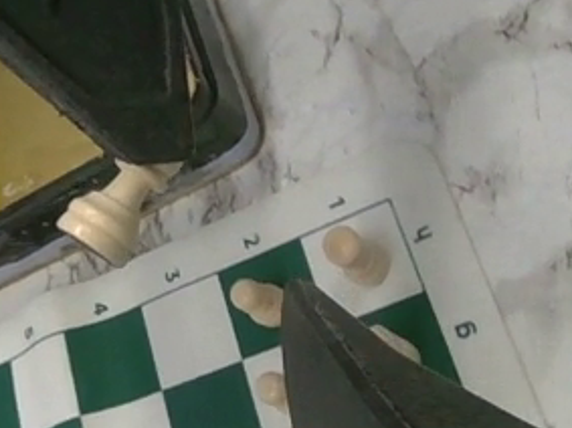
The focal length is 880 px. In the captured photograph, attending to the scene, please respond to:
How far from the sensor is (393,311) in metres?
0.322

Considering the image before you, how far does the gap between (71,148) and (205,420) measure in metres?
0.142

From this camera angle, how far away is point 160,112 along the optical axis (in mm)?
160

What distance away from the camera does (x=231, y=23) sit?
1.259 feet

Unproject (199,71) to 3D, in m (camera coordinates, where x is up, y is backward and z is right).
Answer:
(0.054, -0.327, -0.034)

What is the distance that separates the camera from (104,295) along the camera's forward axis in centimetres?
37.1

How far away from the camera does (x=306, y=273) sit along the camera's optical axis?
1.109 ft

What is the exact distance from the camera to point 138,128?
16.0 centimetres

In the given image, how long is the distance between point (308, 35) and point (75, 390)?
177mm

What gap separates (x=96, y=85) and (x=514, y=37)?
214 millimetres

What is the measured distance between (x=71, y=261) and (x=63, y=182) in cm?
6.4

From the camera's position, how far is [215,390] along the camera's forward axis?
340 millimetres

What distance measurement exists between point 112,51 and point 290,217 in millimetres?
195

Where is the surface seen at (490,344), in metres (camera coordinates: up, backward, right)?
(-0.043, -0.306, 0.066)

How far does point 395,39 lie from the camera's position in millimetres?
351

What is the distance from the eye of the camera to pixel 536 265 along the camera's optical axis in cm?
30.8

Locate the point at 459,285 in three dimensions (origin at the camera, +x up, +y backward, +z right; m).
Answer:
(-0.025, -0.315, 0.058)

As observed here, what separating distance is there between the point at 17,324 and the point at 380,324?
6.57 inches
